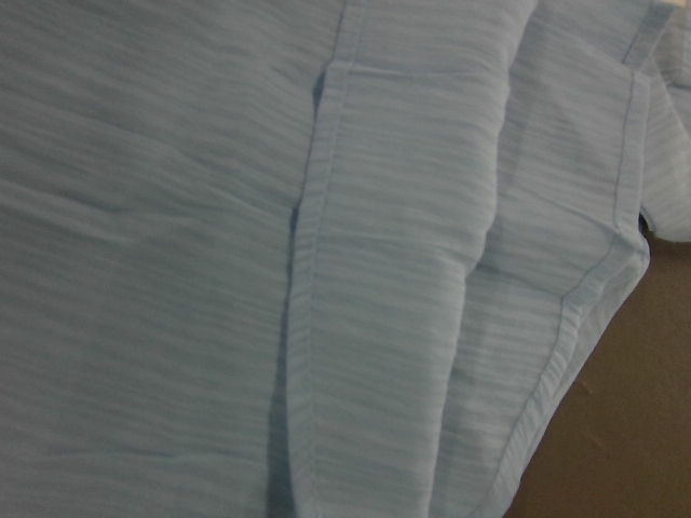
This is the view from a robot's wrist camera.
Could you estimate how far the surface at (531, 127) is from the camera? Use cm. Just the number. 18.9
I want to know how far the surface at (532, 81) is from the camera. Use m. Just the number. 0.190
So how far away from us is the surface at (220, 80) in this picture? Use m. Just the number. 0.159
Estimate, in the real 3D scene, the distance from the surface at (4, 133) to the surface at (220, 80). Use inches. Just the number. 2.5
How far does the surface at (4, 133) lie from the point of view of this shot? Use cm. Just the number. 14.0
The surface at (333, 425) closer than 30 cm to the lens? yes
